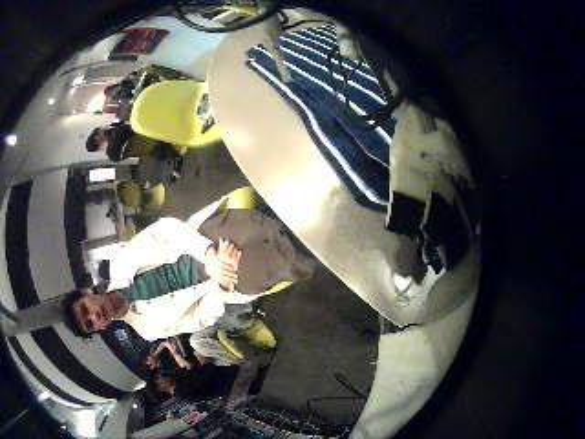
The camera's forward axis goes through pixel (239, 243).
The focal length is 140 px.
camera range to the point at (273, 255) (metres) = 0.311
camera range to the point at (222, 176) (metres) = 1.204
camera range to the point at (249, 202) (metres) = 0.618
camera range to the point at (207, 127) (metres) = 0.596
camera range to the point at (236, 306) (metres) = 1.067
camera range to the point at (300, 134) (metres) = 0.121
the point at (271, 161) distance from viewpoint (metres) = 0.154
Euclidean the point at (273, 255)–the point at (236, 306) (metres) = 0.906
